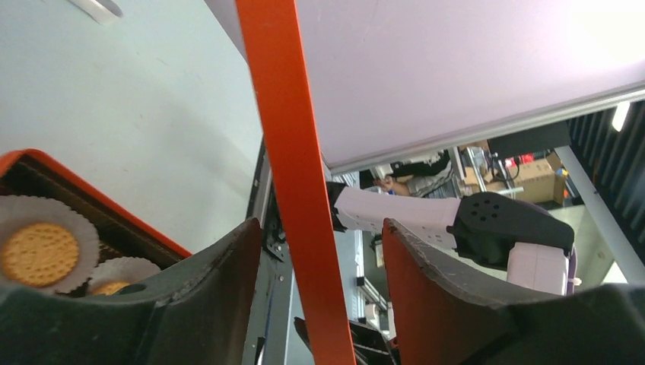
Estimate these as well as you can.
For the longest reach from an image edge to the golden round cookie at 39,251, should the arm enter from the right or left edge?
Right.
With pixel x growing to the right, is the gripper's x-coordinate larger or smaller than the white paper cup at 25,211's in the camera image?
Larger.
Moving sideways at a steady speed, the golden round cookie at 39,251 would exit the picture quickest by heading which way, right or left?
Left.
